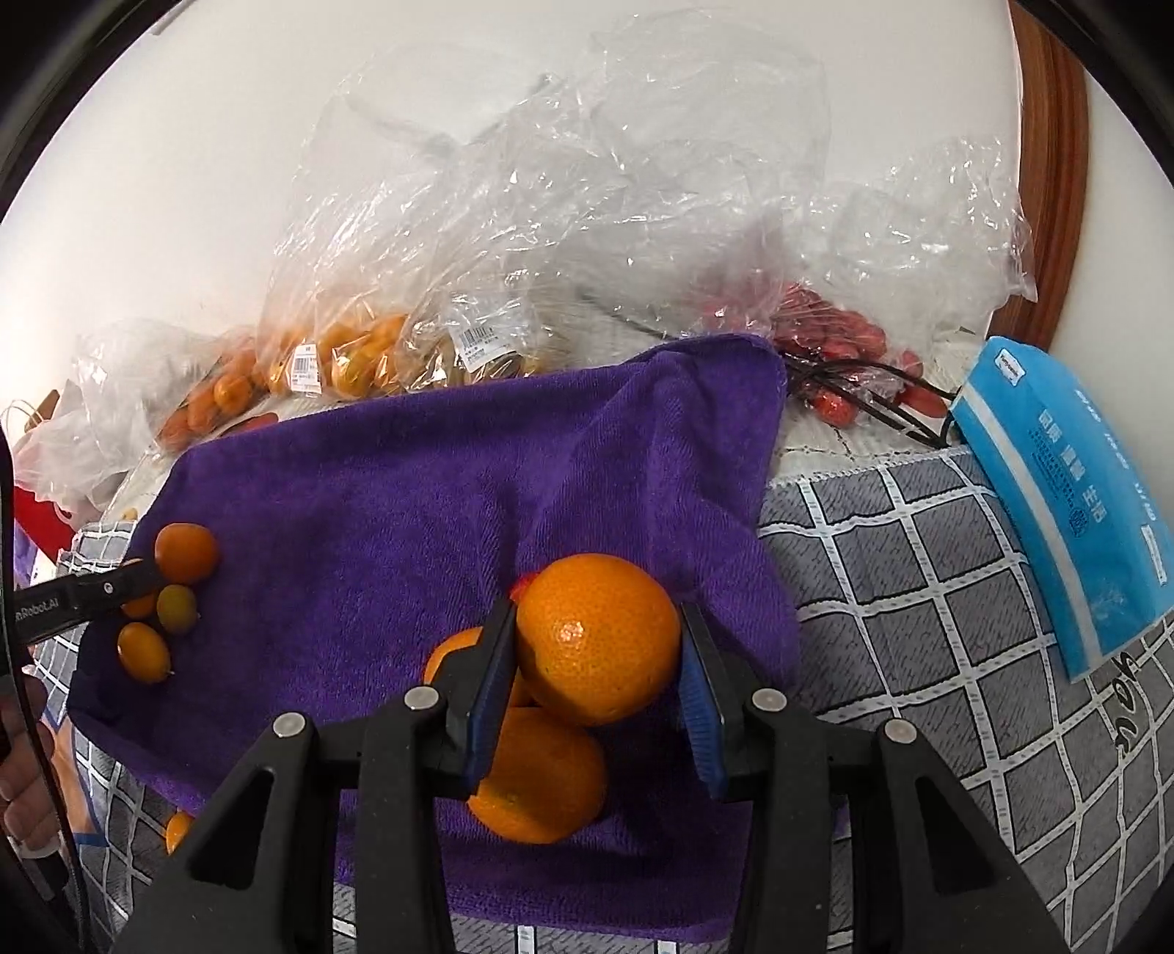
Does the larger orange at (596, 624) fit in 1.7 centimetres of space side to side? no
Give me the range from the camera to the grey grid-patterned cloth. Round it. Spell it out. fifteen centimetres
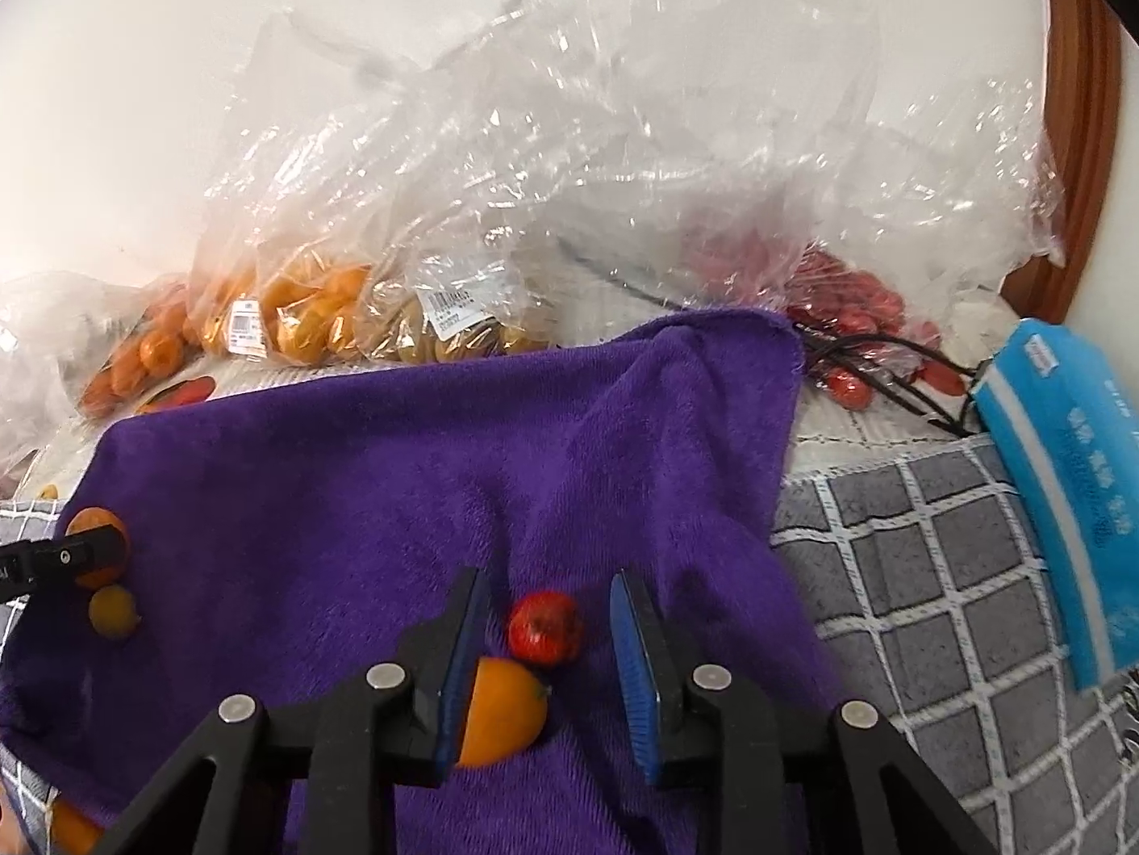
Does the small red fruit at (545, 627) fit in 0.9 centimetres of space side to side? no
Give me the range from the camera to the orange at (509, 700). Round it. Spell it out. twelve centimetres
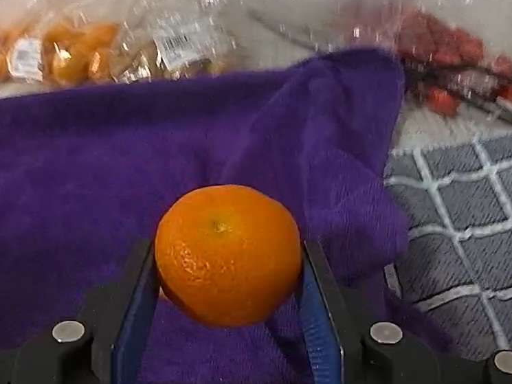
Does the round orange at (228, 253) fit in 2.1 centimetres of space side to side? no
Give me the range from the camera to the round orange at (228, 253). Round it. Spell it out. ten centimetres
